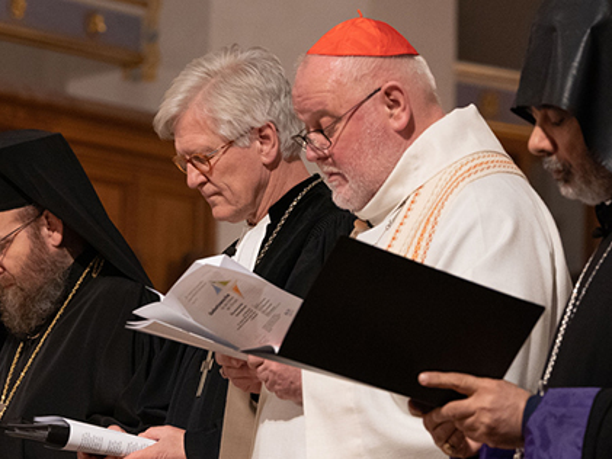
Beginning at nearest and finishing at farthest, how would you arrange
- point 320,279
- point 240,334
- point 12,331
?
point 320,279
point 240,334
point 12,331

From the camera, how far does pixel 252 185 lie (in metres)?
7.67

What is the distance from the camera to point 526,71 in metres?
4.83

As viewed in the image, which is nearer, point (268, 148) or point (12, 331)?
point (268, 148)

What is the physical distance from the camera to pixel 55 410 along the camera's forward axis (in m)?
8.19

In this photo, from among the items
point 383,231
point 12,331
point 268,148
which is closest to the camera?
point 383,231

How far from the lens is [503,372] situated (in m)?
4.36

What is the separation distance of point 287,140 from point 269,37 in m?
6.53

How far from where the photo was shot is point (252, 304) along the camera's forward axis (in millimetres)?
4998

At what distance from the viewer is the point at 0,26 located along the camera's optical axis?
14312mm

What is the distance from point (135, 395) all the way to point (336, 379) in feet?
7.08

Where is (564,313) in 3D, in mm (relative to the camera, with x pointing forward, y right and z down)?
(4859, 561, 181)

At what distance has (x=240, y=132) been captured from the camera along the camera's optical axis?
7641 millimetres

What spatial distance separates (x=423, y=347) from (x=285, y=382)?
1789 mm

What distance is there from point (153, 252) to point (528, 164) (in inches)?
261

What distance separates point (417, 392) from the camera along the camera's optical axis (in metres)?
4.29

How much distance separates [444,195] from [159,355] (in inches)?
89.1

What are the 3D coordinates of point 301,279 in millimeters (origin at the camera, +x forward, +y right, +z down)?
(6935, -13, 155)

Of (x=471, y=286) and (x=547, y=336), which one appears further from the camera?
(x=547, y=336)

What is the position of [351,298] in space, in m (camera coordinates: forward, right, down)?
(4.15, 0.08, 0.13)

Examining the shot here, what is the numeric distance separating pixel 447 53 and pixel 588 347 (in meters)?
11.5

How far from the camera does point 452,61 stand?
16.1m

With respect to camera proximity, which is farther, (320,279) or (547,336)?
(547,336)
